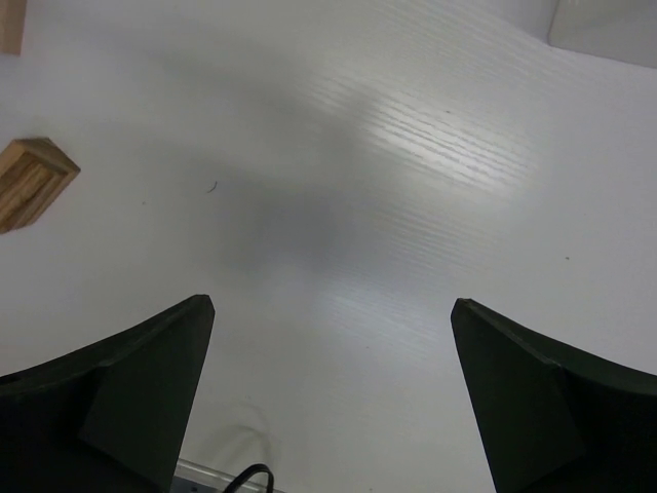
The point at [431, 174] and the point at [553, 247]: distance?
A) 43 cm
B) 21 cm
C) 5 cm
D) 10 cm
D
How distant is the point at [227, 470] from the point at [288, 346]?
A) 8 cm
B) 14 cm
B
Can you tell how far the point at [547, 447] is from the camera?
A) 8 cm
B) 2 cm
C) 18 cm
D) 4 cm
A
